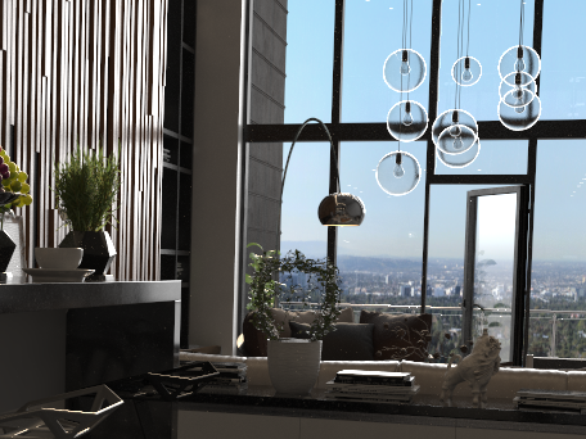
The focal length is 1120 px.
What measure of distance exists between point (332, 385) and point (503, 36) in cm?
659

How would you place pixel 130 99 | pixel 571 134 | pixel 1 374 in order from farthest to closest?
1. pixel 571 134
2. pixel 130 99
3. pixel 1 374

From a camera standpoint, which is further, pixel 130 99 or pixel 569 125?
pixel 569 125

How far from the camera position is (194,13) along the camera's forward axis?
10.5 m

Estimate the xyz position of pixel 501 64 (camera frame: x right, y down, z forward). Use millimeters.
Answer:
(1129, -833, 6451)

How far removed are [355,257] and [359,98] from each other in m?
1.44

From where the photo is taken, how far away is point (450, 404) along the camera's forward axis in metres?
4.20

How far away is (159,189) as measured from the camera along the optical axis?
8.98m

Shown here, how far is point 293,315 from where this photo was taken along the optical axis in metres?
8.85

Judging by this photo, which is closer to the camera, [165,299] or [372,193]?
[165,299]

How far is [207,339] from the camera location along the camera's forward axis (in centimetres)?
1039

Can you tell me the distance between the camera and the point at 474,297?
10.8 m

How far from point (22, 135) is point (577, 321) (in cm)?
559

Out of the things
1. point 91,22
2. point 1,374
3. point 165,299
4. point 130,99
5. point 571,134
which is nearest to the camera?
point 1,374

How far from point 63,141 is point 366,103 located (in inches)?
162

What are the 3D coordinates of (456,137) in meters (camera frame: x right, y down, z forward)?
(0.85, -0.42, 6.14)

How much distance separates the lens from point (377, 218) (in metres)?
10.4

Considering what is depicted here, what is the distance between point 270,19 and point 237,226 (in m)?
1.94

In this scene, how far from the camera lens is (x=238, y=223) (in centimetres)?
1048

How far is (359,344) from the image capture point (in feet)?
28.0

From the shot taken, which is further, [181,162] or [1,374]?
[181,162]

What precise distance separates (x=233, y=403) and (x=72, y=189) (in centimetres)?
182

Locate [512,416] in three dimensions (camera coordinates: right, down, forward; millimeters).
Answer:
(784, 712, 4095)
